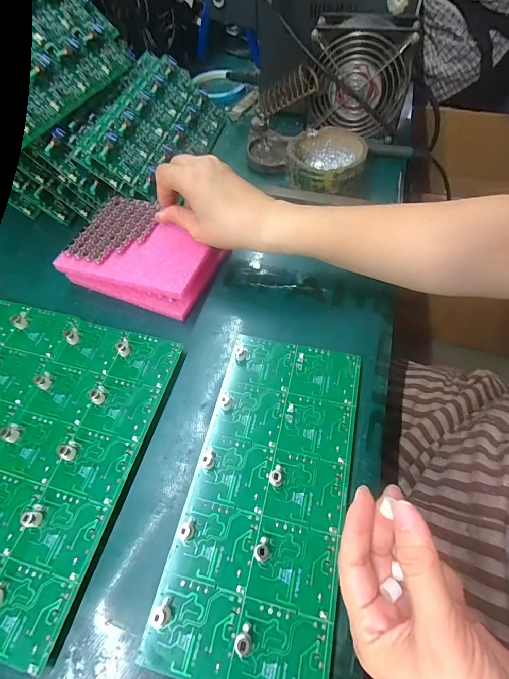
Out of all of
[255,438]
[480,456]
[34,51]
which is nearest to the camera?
[255,438]

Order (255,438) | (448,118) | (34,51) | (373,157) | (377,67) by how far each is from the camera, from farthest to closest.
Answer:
(448,118) > (373,157) > (377,67) > (34,51) > (255,438)

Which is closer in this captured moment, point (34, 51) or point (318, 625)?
point (318, 625)

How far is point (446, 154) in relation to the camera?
38.03 inches

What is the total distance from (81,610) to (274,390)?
0.193 m

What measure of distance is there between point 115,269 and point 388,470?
338 mm

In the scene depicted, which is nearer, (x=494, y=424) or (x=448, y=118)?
(x=494, y=424)

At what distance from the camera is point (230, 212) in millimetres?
302

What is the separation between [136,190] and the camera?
0.389 metres

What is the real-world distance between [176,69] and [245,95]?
13.5cm

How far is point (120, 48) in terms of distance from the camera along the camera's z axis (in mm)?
433

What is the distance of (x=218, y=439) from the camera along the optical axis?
0.872ft

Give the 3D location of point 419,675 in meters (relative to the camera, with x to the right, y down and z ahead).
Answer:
(0.074, 0.151, 0.156)

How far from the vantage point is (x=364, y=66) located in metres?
0.407

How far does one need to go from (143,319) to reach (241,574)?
8.97 inches

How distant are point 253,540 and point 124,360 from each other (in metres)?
0.178

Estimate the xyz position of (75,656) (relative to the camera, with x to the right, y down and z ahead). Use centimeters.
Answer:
(-10.7, 19.0, 20.9)

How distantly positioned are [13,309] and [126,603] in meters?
0.275

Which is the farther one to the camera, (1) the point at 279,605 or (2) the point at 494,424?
(2) the point at 494,424

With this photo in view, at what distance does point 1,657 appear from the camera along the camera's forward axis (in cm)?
20.3

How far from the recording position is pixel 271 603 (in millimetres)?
210

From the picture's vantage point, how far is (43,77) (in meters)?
0.352

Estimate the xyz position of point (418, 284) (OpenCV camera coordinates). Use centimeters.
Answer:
(15.0, -5.1, 32.0)
